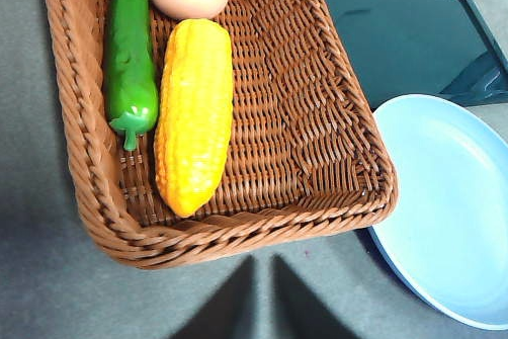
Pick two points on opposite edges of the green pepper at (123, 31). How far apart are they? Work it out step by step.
Actual span ≈ 2.8 cm
Edge pixels: (108, 32), (150, 31)
Apparent span = √((150 − 108)² + (32 − 31)²) = 42 px
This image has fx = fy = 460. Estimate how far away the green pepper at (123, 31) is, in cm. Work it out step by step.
Depth = focal length × actual span / apparent span = 460 × 2.8 / 42 = 30.7 cm
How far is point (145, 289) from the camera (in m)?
0.274
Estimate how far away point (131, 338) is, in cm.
26.0
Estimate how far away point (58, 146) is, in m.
0.290
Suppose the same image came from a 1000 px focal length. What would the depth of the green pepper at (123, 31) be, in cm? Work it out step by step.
Depth = focal length × actual span / apparent span = 1000 × 2.8 / 42 = 66.7 cm
